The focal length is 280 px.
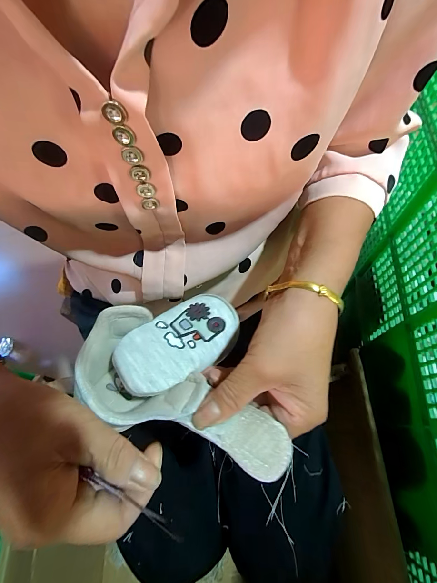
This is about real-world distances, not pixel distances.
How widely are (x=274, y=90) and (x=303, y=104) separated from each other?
0.71 inches

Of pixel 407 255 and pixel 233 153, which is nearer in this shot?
pixel 233 153

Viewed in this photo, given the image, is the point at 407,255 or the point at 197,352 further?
the point at 407,255

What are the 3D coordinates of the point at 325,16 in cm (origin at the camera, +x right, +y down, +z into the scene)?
(4.9, -12.7, 13.1)

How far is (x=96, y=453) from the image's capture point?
146 mm

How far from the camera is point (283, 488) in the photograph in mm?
247

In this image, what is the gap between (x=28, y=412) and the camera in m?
0.141

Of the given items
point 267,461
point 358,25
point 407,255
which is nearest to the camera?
point 358,25

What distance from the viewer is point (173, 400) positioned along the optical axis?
0.198 m

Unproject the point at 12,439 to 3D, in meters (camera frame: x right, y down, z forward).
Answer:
(-0.098, 0.070, 0.135)

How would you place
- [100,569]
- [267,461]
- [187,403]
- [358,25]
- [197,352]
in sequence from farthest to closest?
[100,569] → [197,352] → [187,403] → [267,461] → [358,25]

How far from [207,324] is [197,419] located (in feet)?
0.256

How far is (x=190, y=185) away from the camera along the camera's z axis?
0.198 metres

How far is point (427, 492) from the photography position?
0.360 metres

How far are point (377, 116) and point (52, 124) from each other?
22.2cm

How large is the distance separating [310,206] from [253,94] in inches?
4.47

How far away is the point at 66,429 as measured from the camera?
145 mm

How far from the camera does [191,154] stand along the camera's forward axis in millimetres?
178

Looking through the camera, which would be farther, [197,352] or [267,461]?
[197,352]

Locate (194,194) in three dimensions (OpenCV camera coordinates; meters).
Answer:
(-0.017, -0.070, 0.205)

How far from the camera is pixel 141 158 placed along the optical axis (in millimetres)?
170

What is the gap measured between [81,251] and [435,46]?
30.3cm

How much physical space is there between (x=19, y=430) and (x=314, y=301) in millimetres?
176
